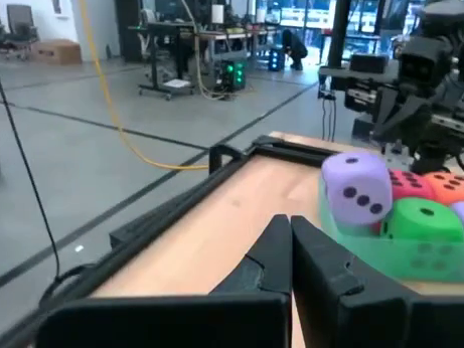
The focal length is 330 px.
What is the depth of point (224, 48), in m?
4.962
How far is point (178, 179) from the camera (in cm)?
232.7
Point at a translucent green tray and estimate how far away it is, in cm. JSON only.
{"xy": [412, 261], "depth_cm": 39.2}
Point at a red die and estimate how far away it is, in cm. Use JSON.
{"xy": [410, 185], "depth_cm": 44.8}
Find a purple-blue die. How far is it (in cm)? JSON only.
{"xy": [355, 177], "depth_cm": 40.4}
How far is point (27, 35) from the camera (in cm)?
538.6
